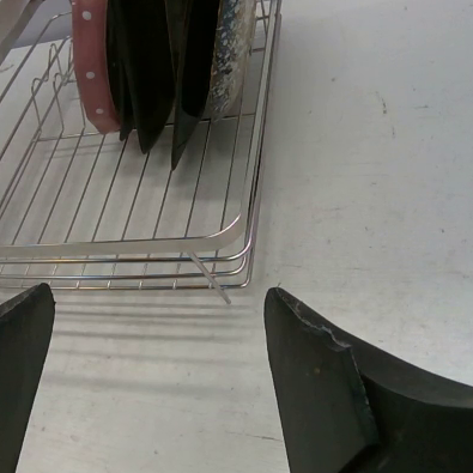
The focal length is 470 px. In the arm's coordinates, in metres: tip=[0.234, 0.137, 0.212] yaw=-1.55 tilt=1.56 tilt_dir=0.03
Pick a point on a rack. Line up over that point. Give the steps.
Rack: pixel (72, 210)
Where the gripper would land: (271, 459)
Gap right in the picture ≈ -0.179 m
Gap up in the picture ≈ 0.256 m
Picture right, in the arm's axes = (cos(yaw), sin(yaw)) = (cos(-1.55), sin(-1.55)) = (0.021, -1.000)
Picture up, in the arm's axes = (-sin(yaw), cos(yaw)) = (1.000, 0.021)
Move = gap right × picture right + gap up × picture up = -0.179 × (0.021, -1.000) + 0.256 × (1.000, 0.021) = (0.252, 0.184) m
Target = tip + move = (0.234, 0.137) + (0.252, 0.184) = (0.486, 0.321) m
Distance to move = √(0.252² + 0.184²) = 0.312 m
Lined up already (within 0.02 m)? 0.312 ≥ 0.02, so no
